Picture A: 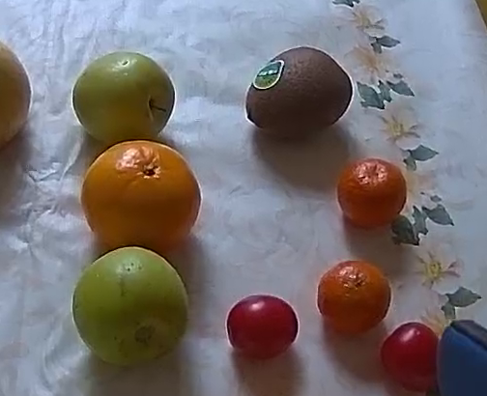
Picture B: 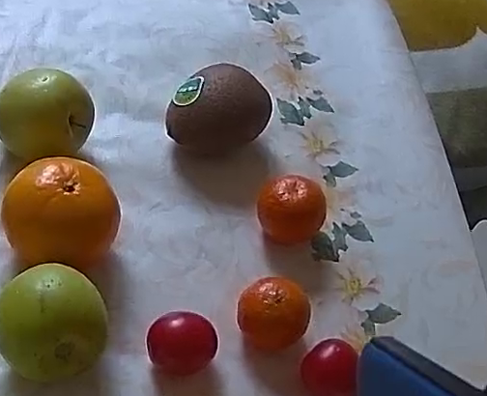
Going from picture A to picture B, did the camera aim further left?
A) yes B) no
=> B) no
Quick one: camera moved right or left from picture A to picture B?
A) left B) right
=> B) right
